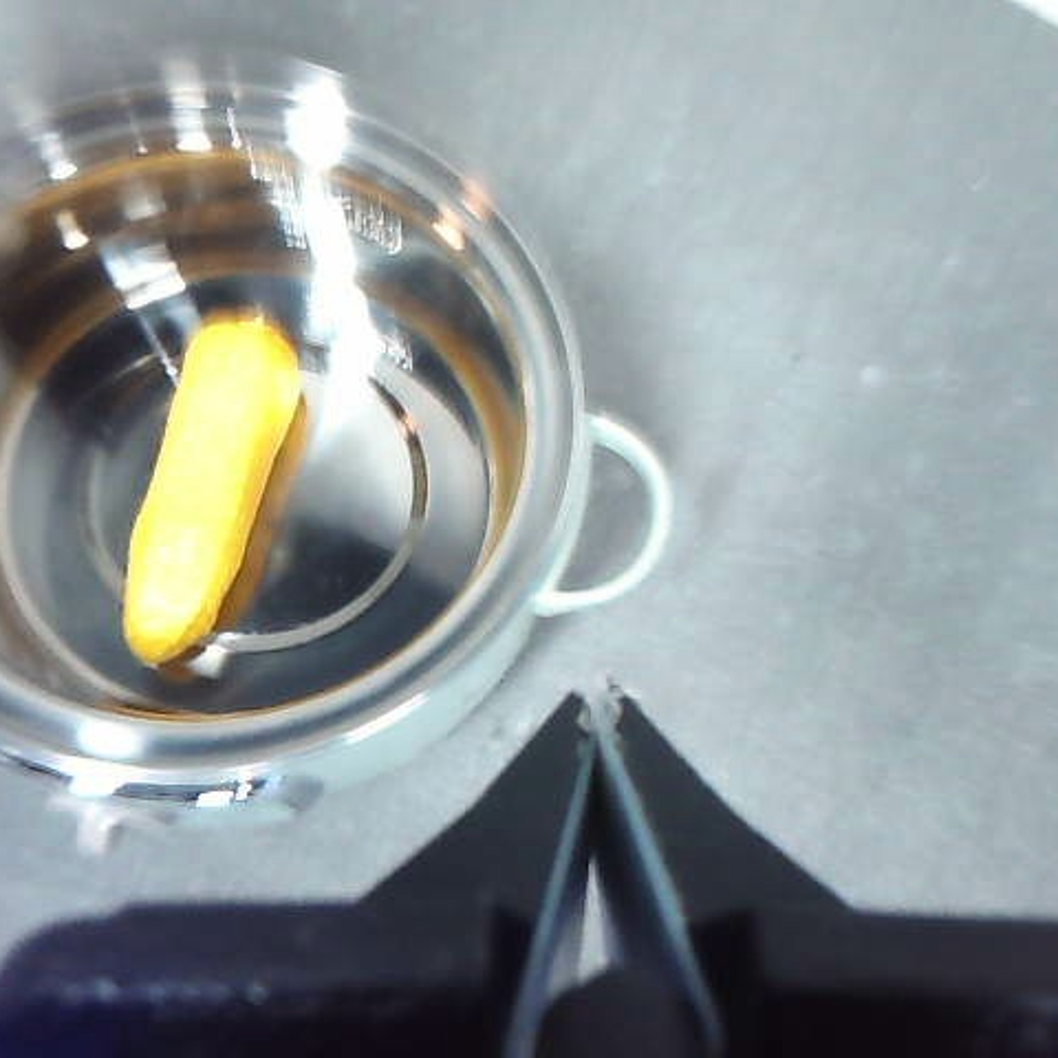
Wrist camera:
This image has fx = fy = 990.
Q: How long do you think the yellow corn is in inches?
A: 5.3 inches
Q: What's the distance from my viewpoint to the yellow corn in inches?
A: 13.9 inches
